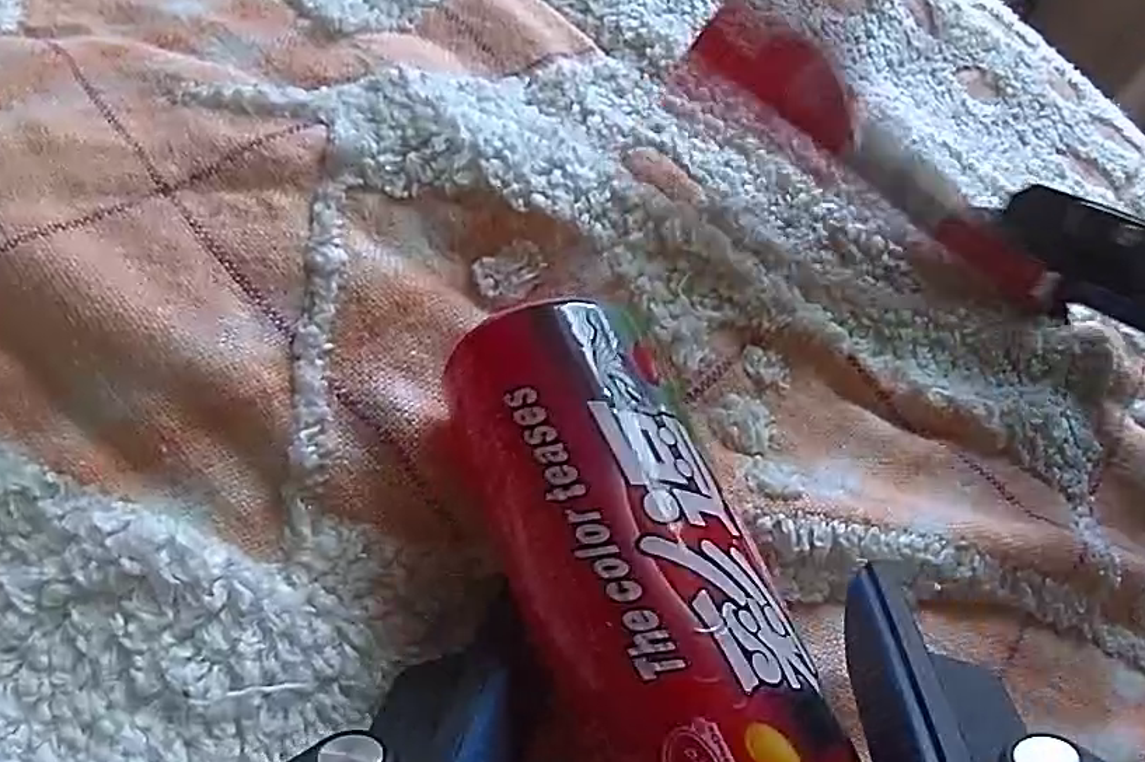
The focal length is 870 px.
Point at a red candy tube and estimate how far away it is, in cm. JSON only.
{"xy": [676, 652], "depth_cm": 8.9}
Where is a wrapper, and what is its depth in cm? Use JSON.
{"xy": [802, 91], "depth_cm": 17.2}
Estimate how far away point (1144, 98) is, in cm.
111.4
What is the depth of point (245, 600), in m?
0.093
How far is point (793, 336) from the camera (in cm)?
15.9
